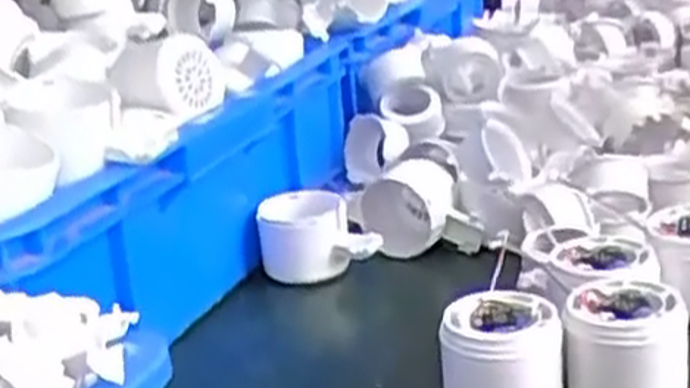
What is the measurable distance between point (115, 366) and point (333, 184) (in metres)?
0.430

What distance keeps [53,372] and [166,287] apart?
0.351 meters

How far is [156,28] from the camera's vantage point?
825 millimetres

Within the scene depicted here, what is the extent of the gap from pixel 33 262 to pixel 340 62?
371 mm

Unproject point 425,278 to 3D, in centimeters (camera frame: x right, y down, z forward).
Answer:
(5.5, 5.8, 73.1)

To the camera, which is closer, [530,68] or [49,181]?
[49,181]

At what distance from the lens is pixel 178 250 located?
0.756 metres

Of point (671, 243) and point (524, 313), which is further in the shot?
point (671, 243)

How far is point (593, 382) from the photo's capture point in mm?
506

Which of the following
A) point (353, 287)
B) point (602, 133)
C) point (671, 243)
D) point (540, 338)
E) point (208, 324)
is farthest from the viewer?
point (602, 133)

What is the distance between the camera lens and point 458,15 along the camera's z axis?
3.506 ft

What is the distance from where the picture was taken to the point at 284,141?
72.2 centimetres

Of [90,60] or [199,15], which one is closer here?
[90,60]

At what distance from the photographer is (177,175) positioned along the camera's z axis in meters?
0.600

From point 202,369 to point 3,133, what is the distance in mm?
164

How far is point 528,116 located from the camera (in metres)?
0.797

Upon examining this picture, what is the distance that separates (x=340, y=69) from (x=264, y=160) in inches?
5.01

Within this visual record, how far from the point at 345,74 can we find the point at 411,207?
5.71 inches

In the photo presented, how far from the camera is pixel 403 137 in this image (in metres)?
0.819

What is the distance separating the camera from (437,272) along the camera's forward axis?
2.403 ft

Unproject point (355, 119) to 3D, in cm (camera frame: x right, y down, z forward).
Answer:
(0.8, -5.7, 82.7)

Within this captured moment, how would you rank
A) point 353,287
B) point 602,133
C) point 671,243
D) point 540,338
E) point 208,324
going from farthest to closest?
point 602,133 > point 353,287 > point 208,324 > point 671,243 > point 540,338

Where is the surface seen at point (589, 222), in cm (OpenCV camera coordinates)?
(15.2, 1.8, 66.5)
